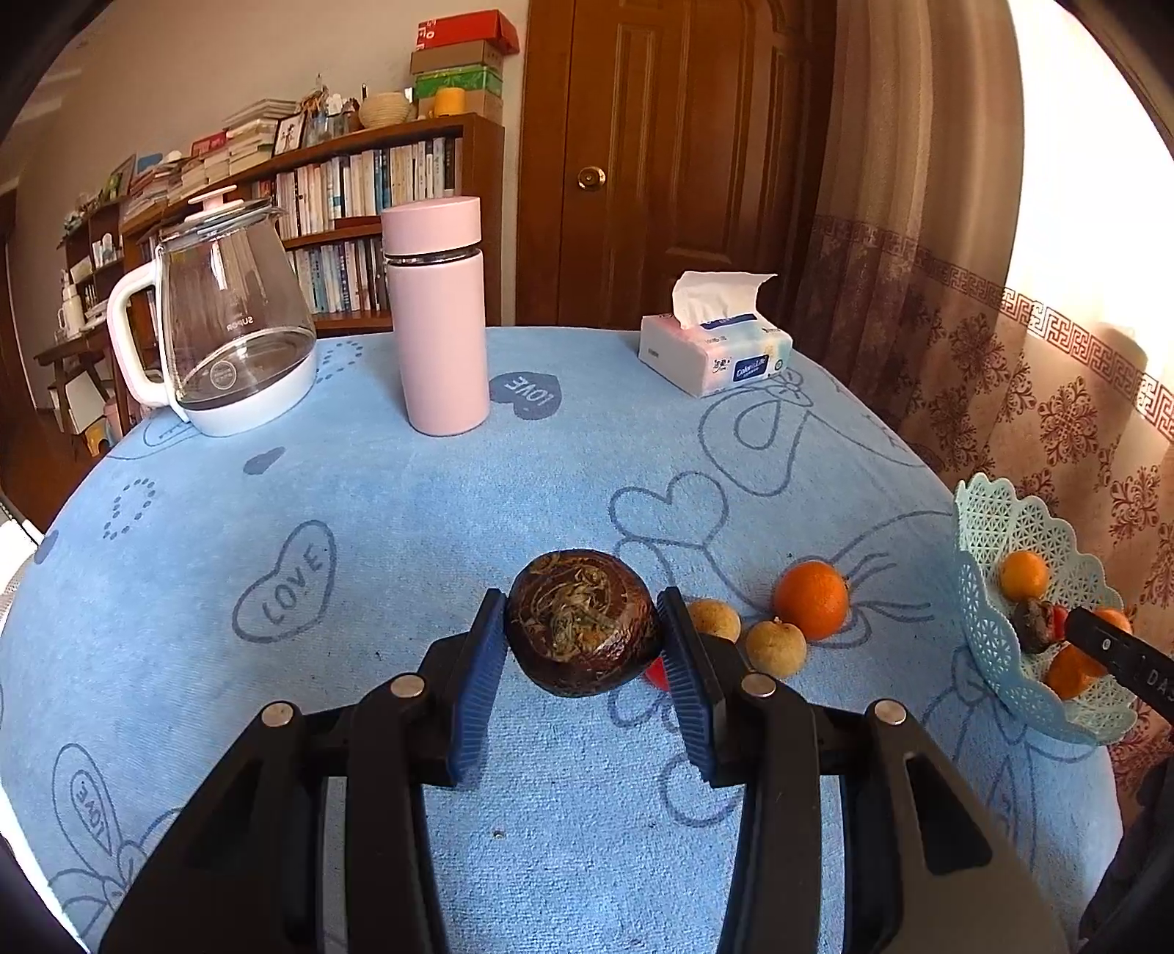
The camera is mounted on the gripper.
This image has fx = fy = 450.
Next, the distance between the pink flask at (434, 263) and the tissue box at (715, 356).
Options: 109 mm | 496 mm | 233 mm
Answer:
233 mm
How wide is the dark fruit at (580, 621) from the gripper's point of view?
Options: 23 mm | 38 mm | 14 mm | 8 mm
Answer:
38 mm
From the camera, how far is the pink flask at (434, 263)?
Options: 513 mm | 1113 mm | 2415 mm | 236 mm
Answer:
236 mm
